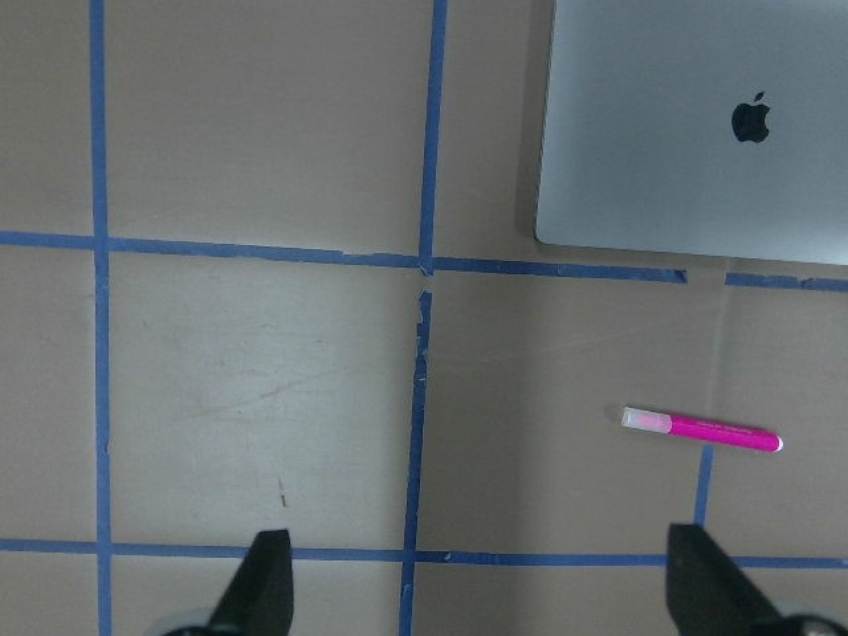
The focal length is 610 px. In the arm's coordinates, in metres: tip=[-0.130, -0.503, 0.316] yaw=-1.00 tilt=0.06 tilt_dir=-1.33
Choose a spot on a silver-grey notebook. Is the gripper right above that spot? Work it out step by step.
Silver-grey notebook: at (696, 115)
Where the gripper would land: (418, 343)
Gap right in the image ≈ 0.208 m
Gap up in the image ≈ 0.168 m
Image right, in the arm's axes = (cos(yaw), sin(yaw)) = (cos(-1.00), sin(-1.00)) = (0.540, -0.841)
Image up, in the arm's axes = (-sin(yaw), cos(yaw)) = (0.841, 0.540)
Move = gap right · image right + gap up · image up = 0.208 · (0.540, -0.841) + 0.168 · (0.841, 0.540) = (0.254, -0.084) m
New position = tip + move = (-0.130, -0.503) + (0.254, -0.084) = (0.124, -0.587) m
Distance to move = √(0.254² + (-0.084)²) = 0.268 m
Lined up (within 0.02 m)? 0.268 ≥ 0.02, so no
